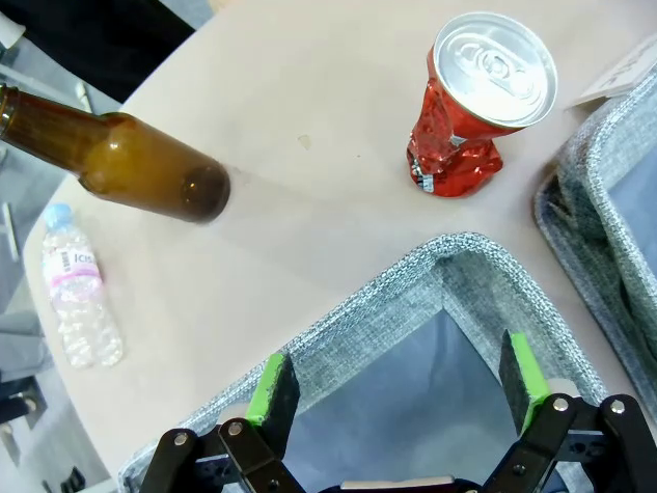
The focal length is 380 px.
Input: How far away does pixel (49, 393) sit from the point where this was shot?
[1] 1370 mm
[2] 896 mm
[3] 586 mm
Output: [1]
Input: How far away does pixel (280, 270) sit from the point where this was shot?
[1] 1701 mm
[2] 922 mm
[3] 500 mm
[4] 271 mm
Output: [4]
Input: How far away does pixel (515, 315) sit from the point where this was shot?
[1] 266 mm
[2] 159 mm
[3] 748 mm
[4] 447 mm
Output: [2]
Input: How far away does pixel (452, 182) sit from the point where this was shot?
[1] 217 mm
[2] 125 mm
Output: [1]
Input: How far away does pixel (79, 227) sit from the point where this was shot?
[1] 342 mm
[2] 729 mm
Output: [1]
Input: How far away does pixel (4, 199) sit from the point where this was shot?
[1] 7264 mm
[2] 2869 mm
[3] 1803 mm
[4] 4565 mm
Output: [3]
